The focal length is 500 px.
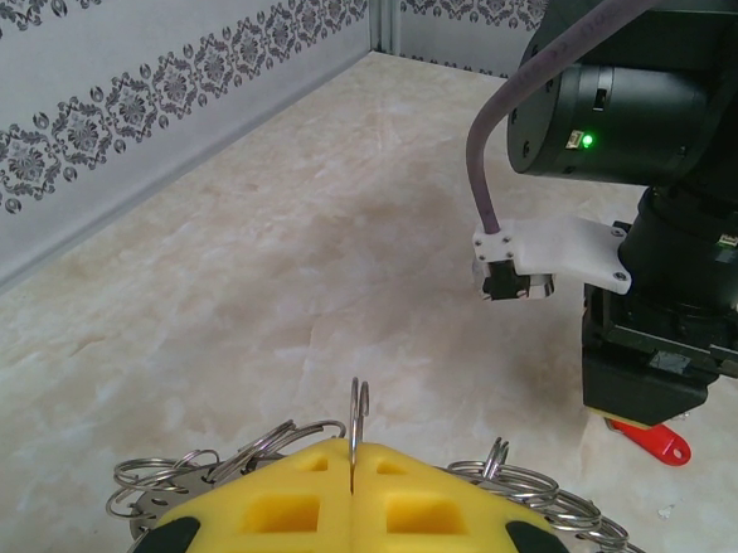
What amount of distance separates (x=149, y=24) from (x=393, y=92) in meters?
0.31

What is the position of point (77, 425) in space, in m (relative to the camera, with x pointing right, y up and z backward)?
(-0.199, -0.101, -0.325)

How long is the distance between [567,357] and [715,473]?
10.5 centimetres

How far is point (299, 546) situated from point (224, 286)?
376mm

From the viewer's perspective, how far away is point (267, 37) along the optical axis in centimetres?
63.0

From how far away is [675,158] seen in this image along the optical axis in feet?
0.60

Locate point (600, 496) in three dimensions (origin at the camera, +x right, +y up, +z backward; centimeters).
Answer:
(13.3, -12.7, -28.5)

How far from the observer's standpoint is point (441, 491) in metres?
0.07

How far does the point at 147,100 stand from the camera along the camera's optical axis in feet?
1.70

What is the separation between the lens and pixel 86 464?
0.30m

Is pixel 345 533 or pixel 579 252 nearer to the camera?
pixel 345 533

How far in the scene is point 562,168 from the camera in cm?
19.2

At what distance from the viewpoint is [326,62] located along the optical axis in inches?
29.23

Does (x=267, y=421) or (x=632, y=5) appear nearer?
(x=632, y=5)

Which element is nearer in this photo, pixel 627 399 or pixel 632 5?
pixel 632 5

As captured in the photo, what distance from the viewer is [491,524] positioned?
63mm

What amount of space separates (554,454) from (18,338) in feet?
1.33

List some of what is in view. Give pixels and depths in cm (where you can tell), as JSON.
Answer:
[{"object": "white screwed bracket", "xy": [545, 252], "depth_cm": 24.8}, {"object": "keyring", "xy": [545, 498]}]
